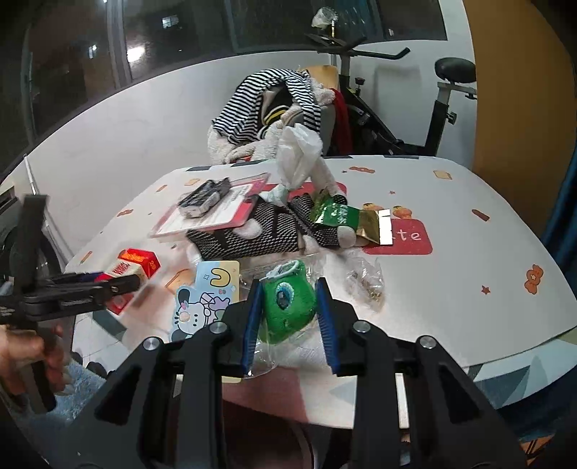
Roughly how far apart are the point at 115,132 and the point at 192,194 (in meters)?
1.079

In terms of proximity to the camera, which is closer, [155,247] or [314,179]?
[314,179]

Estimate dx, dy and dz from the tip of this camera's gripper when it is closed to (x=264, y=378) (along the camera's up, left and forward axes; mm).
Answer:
(-89, 22, 30)

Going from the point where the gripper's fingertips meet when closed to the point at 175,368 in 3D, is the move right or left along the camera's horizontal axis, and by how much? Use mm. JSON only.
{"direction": "left", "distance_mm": 42}

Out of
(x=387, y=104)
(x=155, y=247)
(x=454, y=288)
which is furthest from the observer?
(x=387, y=104)

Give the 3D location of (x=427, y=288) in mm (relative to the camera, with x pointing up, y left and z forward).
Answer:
(-60, -145, 195)

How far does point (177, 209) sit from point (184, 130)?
99.7 centimetres

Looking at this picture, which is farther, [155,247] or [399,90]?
[399,90]

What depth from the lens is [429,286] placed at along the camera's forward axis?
0.643 feet

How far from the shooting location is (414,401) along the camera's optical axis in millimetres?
46

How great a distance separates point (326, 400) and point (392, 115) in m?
1.448

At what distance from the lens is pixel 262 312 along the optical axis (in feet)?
0.349

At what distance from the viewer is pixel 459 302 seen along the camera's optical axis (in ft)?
0.553

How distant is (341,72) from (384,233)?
114.5cm

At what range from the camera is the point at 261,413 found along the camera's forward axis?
5.43 inches

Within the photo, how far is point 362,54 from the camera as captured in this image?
94.2cm

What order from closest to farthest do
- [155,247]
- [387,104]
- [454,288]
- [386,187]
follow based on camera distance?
[454,288], [155,247], [386,187], [387,104]

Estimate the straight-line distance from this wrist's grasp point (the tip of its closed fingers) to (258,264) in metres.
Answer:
0.112

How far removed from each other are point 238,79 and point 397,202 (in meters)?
1.208

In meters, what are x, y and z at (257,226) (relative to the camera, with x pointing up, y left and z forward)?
(0.005, 0.032, 0.222)

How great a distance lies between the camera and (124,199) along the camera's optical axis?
3.328ft

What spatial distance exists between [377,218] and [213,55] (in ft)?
4.892

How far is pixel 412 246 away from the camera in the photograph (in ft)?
0.817

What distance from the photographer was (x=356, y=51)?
3.022 feet

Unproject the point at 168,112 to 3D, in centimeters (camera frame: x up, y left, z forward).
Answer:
(64.6, 65.7, 94.8)

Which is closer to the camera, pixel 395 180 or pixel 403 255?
pixel 403 255

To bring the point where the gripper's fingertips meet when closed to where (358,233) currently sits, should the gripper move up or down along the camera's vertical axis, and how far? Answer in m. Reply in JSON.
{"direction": "up", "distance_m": 0.034}
